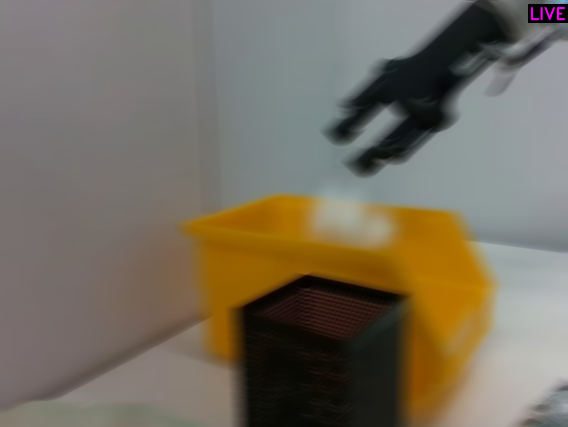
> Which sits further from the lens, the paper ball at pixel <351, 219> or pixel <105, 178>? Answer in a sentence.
In terms of distance to the camera, between pixel <105, 178> and the paper ball at pixel <351, 219> the larger belongs to the paper ball at pixel <351, 219>.
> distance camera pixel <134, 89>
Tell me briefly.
Pixel <134, 89> lies at roughly 44.9 centimetres from the camera.
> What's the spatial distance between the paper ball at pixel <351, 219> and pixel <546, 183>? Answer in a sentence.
The distance of the paper ball at pixel <351, 219> from pixel <546, 183> is about 42.5 centimetres.
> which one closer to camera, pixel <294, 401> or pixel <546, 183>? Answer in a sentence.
Between pixel <294, 401> and pixel <546, 183>, the lens is nearest to pixel <294, 401>.
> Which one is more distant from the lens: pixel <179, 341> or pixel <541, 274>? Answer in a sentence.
Of pixel <179, 341> and pixel <541, 274>, the one sitting further away is pixel <541, 274>.
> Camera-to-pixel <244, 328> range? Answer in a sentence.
The estimated depth of pixel <244, 328> from the camera is 29.4 centimetres.
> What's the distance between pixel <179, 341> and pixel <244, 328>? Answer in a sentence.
The vector from pixel <179, 341> to pixel <244, 328> has a length of 22.4 centimetres.
